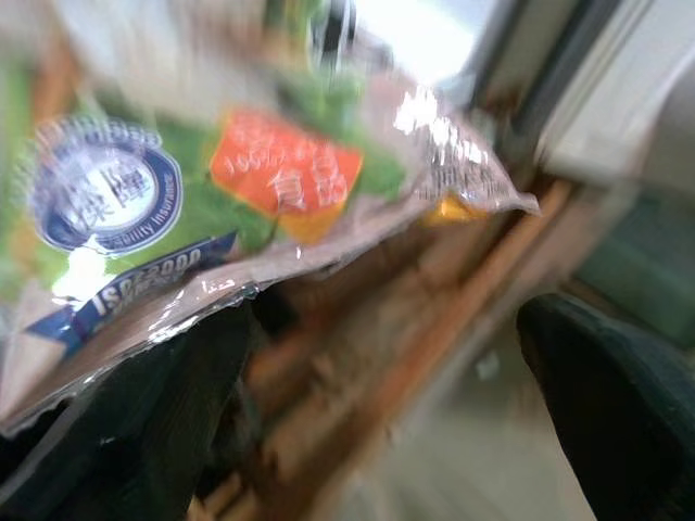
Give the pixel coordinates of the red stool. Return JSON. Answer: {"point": null}
camera to the spot at (194, 233) distance pls
(Unit: mm) Roughly is fine. Return JSON. Answer: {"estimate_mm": 79}
